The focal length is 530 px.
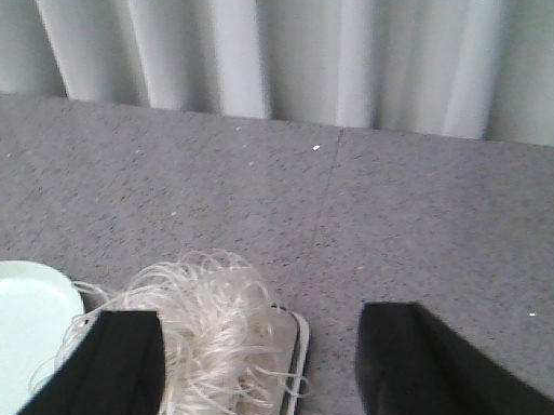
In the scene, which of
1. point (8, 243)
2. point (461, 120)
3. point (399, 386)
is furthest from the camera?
point (461, 120)

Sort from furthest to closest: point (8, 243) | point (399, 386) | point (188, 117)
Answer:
point (188, 117) → point (8, 243) → point (399, 386)

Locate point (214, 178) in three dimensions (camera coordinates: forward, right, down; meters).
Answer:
(0.616, -0.073, -0.033)

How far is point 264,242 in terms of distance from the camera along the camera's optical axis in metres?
0.541

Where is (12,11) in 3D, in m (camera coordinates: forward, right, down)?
(0.708, -0.360, -0.267)

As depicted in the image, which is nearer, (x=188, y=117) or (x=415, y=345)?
(x=415, y=345)

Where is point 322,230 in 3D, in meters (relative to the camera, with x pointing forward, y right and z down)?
(0.552, 0.047, 0.024)

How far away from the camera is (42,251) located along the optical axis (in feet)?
1.751

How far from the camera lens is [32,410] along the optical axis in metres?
0.076

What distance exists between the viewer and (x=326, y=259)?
0.523 meters

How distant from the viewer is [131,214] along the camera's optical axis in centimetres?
57.2

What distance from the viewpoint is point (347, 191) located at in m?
0.595

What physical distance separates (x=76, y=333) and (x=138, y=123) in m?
0.338

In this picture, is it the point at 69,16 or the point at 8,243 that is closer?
the point at 8,243

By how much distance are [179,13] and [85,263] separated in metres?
0.327

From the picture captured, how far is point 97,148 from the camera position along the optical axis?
2.163 ft

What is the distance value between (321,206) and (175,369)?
284 mm

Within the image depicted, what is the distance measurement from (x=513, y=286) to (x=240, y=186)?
11.52 inches

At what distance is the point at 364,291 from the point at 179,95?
0.387 metres

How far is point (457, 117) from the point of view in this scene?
2.111ft

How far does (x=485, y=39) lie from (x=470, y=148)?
13.1 centimetres

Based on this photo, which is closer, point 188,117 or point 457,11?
point 457,11

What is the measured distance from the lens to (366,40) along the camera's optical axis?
60.0cm
